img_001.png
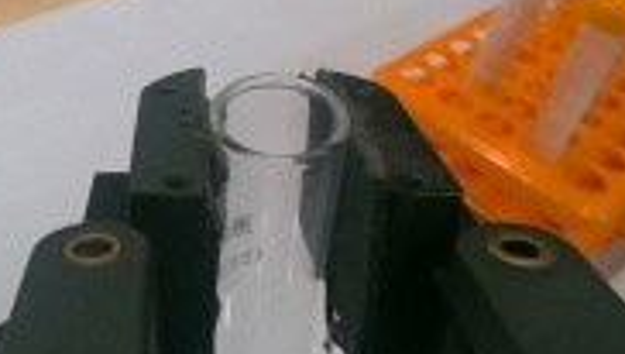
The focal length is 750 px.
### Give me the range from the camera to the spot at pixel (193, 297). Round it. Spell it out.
eight centimetres

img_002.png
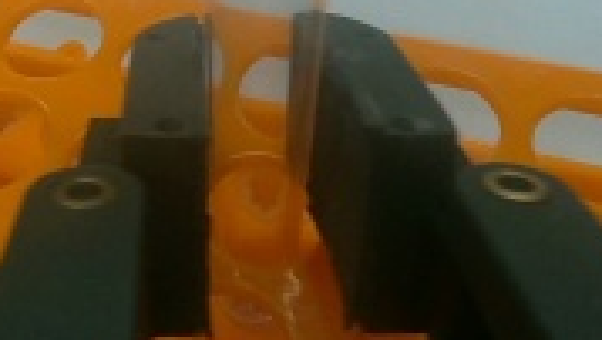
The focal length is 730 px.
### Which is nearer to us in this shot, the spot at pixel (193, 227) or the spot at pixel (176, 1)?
the spot at pixel (193, 227)

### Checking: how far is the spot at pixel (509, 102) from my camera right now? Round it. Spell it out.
twelve centimetres

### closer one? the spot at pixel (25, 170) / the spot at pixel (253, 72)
the spot at pixel (253, 72)

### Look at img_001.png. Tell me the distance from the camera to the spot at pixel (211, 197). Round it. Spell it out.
eight centimetres

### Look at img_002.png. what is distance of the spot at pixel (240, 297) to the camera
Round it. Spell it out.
ten centimetres

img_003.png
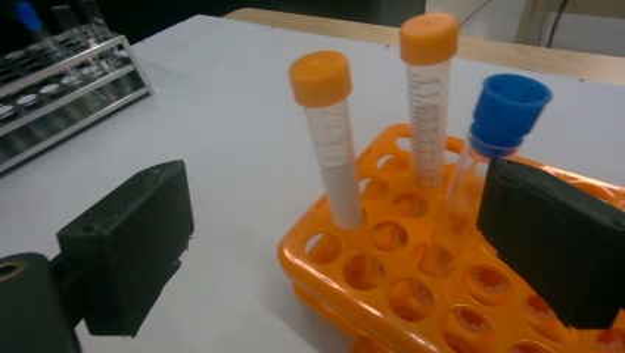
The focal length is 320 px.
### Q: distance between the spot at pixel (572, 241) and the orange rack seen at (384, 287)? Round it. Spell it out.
eight centimetres

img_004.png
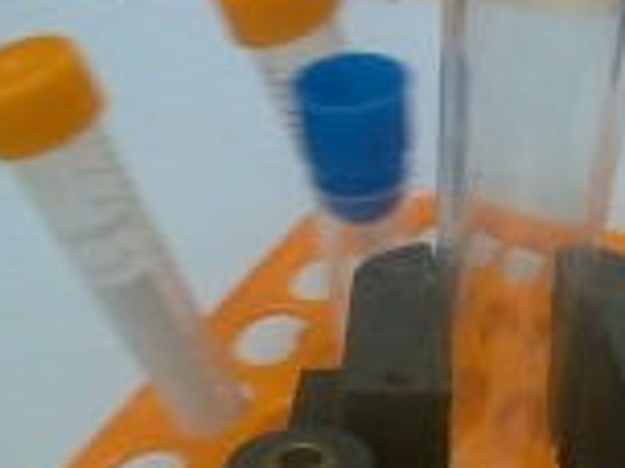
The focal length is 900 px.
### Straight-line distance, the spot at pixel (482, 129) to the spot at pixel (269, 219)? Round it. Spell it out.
twenty-six centimetres

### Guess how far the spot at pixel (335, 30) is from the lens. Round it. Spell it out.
sixteen centimetres

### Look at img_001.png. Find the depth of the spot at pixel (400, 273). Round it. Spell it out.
eight centimetres

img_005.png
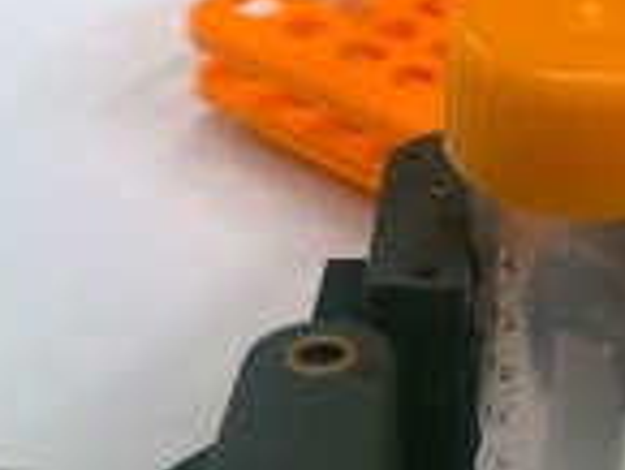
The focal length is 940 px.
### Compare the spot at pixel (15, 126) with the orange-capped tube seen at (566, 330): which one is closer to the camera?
the orange-capped tube seen at (566, 330)

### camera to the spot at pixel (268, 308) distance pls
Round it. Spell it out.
twenty-eight centimetres

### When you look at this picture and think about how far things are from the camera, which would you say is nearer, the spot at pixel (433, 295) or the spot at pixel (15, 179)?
the spot at pixel (433, 295)

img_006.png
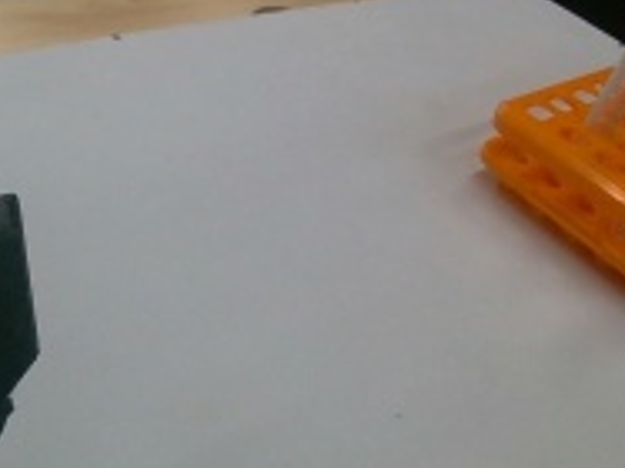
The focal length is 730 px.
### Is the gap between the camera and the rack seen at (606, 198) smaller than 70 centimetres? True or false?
true

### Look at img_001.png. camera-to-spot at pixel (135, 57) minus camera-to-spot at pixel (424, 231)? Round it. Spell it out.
thirty-four centimetres

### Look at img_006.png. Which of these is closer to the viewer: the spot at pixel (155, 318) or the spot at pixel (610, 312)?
the spot at pixel (155, 318)

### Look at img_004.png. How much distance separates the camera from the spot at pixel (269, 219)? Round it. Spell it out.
thirty-three centimetres

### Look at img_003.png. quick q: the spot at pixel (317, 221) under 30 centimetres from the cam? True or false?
true

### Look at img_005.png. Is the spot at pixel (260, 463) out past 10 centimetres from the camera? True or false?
false

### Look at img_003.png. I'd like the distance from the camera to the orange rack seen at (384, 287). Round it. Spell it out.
thirteen centimetres

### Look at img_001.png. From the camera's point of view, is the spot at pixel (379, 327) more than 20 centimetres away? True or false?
false

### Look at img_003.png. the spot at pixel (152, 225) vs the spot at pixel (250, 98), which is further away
the spot at pixel (250, 98)

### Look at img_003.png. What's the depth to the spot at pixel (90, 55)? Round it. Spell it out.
thirty-three centimetres

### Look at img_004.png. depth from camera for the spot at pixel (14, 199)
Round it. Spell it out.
thirty-eight centimetres

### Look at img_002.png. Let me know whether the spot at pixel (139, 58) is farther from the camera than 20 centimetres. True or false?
false

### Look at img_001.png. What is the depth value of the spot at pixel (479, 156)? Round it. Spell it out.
thirty-five centimetres

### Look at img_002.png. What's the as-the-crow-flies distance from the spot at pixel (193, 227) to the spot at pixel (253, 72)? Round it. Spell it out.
two centimetres

